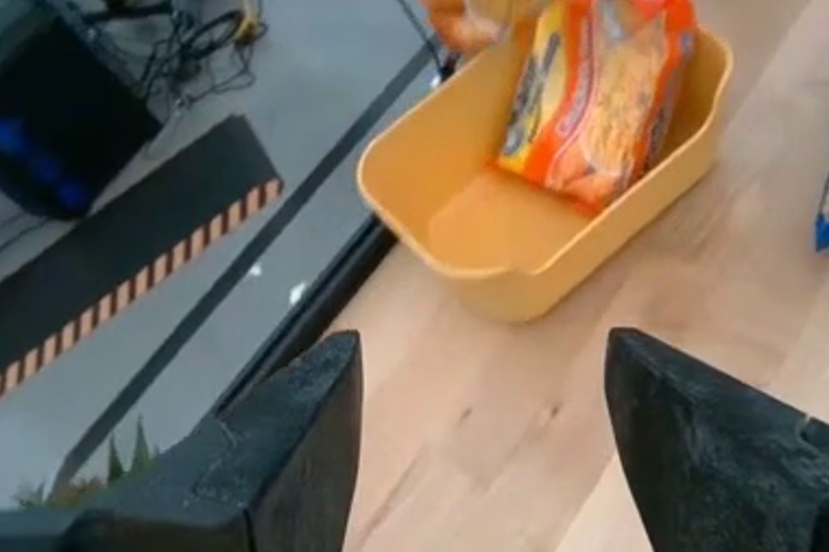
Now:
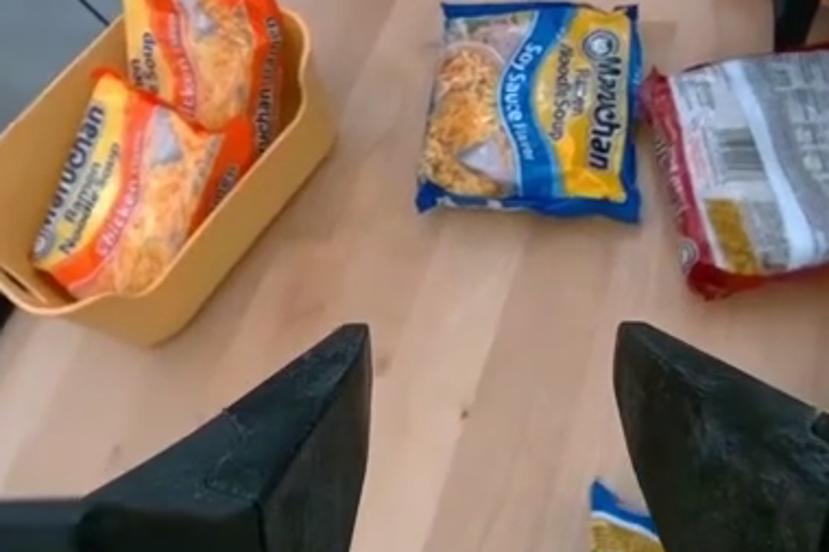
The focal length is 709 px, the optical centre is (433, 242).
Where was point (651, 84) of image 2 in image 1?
out of view
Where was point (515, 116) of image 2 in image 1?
out of view
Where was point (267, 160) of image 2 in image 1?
[661, 170]
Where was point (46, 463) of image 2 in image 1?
[398, 408]
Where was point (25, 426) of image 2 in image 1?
[380, 370]
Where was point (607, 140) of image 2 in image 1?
out of view
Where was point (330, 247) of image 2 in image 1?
[700, 267]
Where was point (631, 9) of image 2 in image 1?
out of view
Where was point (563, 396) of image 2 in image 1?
out of view
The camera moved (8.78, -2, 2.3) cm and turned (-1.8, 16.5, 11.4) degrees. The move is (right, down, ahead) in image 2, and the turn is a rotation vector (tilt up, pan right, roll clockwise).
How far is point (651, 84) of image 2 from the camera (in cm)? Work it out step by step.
Match in image 1: out of view, so can't triangulate
Depth ≈ 35.8 cm
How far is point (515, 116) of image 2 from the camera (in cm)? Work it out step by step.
Match in image 1: out of view, so can't triangulate
Depth ≈ 37.0 cm
